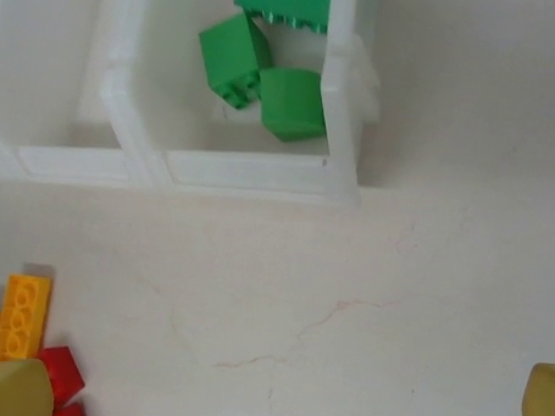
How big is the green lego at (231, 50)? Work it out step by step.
Real size ≈ 4.7 cm
Edge pixels: (218, 23), (255, 98)
Size in the image = √((255 - 218)² + (98 - 23)²) = 84 px
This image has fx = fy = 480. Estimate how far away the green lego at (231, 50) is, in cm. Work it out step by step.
Depth = focal length × real size / size in the image = 480 × 4.7 / 84 = 26.9 cm
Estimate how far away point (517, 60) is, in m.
0.243
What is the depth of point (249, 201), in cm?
28.8
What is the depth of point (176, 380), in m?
0.285
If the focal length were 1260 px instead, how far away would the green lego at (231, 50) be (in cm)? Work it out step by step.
Depth = focal length × real size / size in the image = 1260 × 4.7 / 84 = 70.5 cm
